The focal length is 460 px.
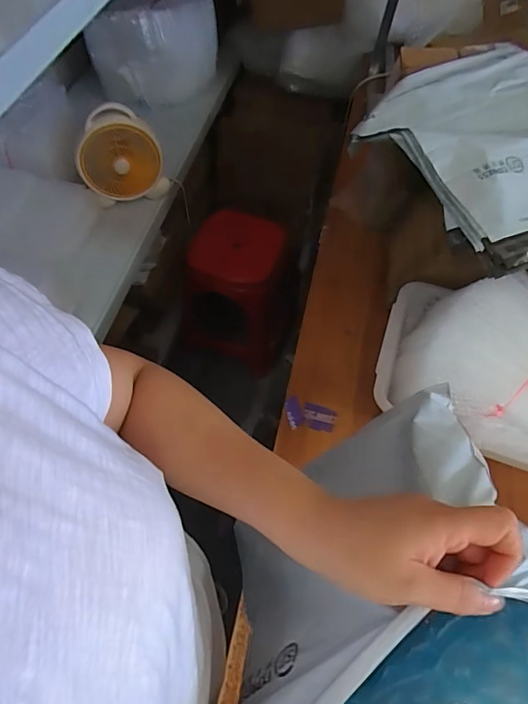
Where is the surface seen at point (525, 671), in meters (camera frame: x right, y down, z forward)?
(0.160, 0.196, 0.284)

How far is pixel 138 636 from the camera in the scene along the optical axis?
0.740 ft

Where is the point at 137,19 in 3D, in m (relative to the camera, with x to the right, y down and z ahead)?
(-0.415, -1.080, 1.503)

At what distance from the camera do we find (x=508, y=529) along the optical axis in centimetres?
25.4

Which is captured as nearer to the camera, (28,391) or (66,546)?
(66,546)

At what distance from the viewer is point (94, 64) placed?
61.20 inches

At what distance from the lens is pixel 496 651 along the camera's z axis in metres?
0.300

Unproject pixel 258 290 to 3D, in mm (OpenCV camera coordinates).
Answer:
(-18, -188, 1409)

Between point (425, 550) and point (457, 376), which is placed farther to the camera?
point (457, 376)

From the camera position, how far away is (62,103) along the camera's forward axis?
47.37 inches

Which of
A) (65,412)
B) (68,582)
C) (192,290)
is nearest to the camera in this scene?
(68,582)

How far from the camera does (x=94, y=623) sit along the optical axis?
0.684 ft

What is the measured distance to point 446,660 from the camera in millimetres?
314

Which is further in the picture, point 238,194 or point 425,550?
point 238,194

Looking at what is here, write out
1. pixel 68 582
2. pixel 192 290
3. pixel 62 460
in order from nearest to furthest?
pixel 68 582 < pixel 62 460 < pixel 192 290

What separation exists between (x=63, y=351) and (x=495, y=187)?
600 mm

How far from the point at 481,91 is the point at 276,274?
2.255ft

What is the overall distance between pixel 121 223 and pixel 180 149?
1.891 feet

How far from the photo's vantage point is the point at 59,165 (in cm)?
117.5

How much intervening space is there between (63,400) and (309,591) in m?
0.288

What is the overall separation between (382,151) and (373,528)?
2.990 ft

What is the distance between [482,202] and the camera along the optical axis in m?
0.633

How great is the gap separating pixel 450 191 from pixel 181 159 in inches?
52.28
